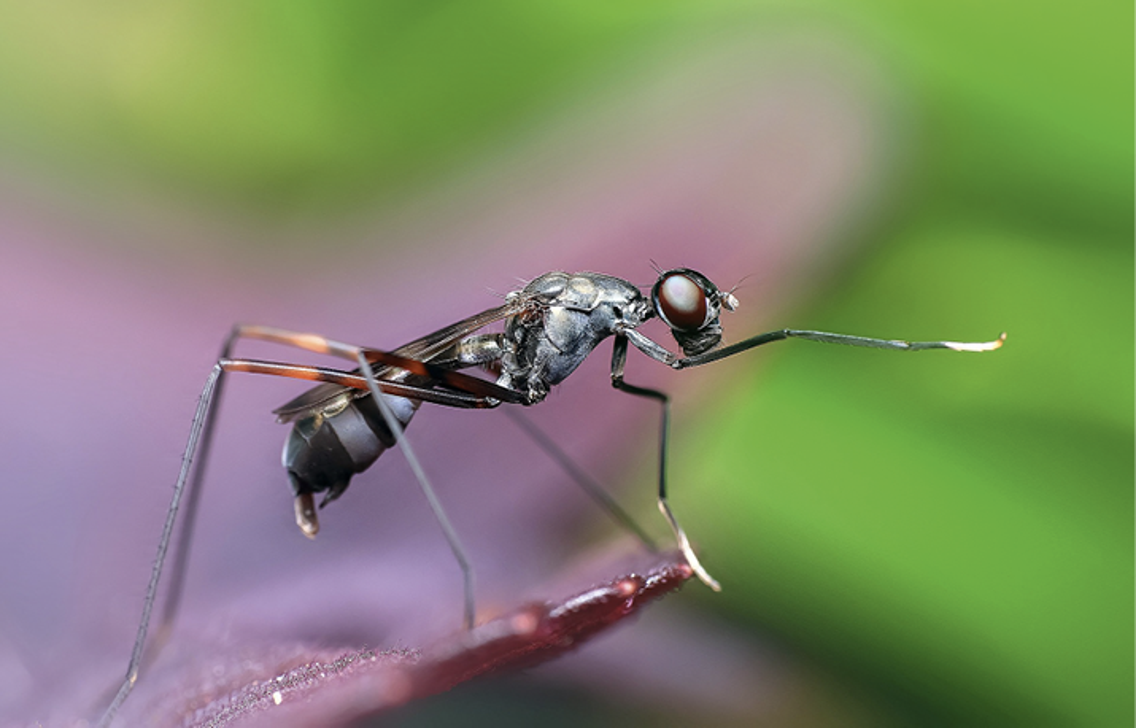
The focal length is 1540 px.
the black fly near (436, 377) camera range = 2.7 cm.
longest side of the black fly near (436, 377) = 1.5 cm.
